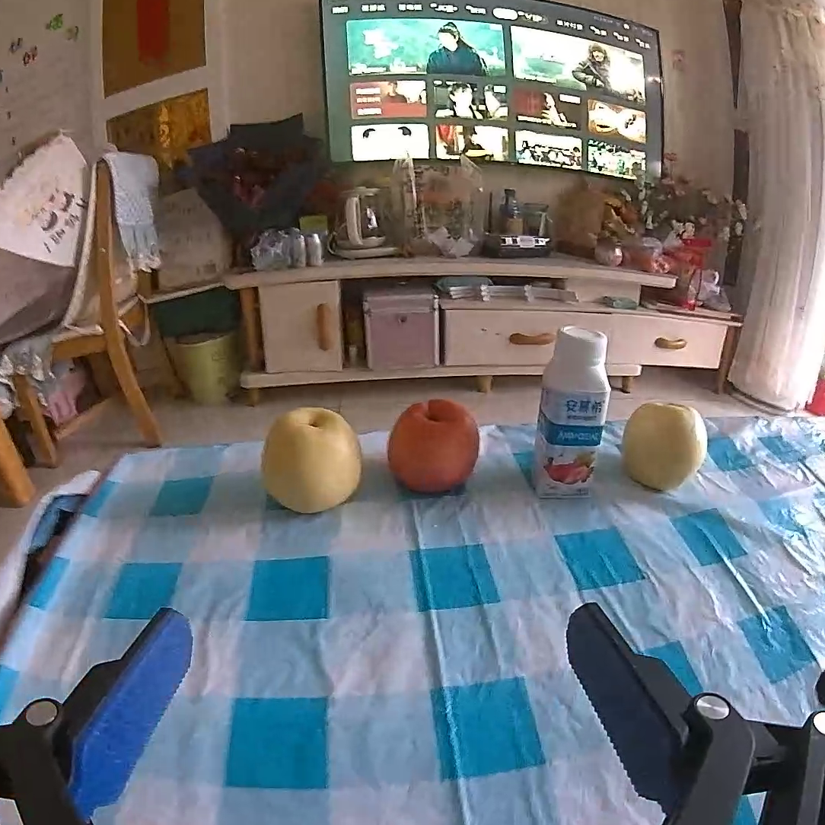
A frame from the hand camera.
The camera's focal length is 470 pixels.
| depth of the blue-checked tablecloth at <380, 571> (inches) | 12.5 |
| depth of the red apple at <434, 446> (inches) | 13.9 |
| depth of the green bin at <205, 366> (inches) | 56.7 |
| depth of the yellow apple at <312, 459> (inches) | 13.1 |
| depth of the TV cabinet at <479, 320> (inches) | 52.4 |
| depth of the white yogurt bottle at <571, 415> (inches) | 12.8 |
